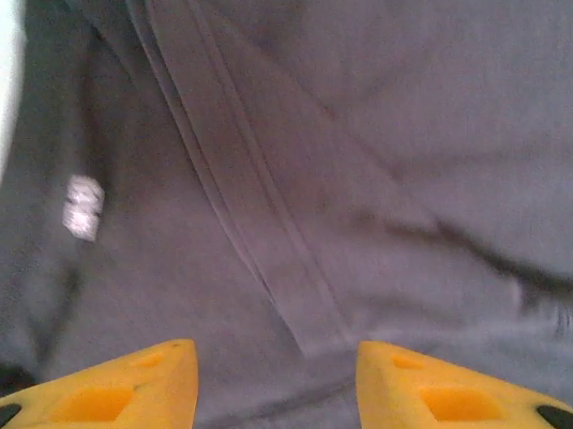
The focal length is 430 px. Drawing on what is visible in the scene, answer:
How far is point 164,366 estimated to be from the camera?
0.077m

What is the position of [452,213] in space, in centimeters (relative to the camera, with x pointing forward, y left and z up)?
(20.1, -7.7, 0.1)

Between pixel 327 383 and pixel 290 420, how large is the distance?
0.075 ft

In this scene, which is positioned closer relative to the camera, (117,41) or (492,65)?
(117,41)

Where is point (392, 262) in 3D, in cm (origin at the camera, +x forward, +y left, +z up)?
(19.6, -4.8, -2.2)

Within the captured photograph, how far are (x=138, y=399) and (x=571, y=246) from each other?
218mm

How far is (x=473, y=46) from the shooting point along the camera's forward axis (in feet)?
0.662

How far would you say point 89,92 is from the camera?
173mm

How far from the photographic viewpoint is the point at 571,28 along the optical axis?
0.210m

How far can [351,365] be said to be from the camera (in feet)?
0.635

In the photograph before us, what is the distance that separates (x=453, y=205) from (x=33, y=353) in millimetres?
195

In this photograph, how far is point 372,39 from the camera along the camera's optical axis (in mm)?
194

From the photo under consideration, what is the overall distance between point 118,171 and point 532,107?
19.5 cm

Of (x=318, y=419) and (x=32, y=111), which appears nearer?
(x=32, y=111)

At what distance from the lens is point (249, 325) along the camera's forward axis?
186 mm

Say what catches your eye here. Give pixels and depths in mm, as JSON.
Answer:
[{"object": "small white label", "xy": [85, 208], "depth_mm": 173}]

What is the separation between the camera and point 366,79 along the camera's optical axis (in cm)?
19.3
